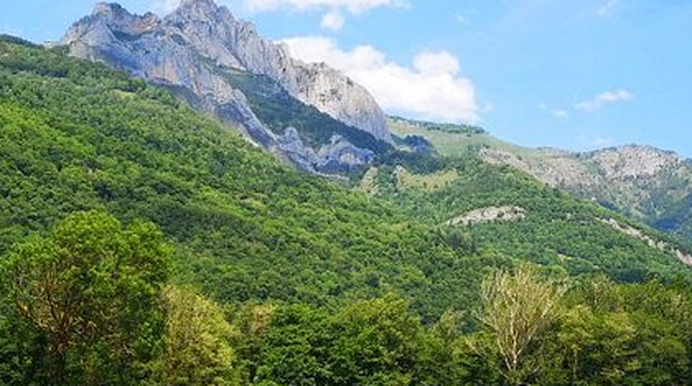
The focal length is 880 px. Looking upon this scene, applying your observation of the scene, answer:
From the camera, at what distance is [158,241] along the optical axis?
63872mm

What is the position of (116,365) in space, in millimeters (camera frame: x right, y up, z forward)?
(-16160, -12142, 62246)

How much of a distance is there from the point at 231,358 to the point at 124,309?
18296 mm

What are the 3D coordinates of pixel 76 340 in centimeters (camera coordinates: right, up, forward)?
(-1836, -1008, 6030)

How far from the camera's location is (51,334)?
199 ft

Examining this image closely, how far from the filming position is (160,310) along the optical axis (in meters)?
67.9

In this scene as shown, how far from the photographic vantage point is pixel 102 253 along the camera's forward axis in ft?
195

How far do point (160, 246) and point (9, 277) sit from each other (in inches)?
410

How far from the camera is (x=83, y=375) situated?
60.7 metres

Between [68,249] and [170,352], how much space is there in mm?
15738

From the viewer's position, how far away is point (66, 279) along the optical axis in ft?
192

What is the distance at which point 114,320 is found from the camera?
60.6m

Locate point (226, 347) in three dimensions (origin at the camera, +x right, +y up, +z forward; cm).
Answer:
(-1023, -1324, 7566)

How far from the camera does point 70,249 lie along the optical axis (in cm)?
5849

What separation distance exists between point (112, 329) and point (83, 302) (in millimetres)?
2788

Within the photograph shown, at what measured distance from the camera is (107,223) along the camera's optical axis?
6123cm
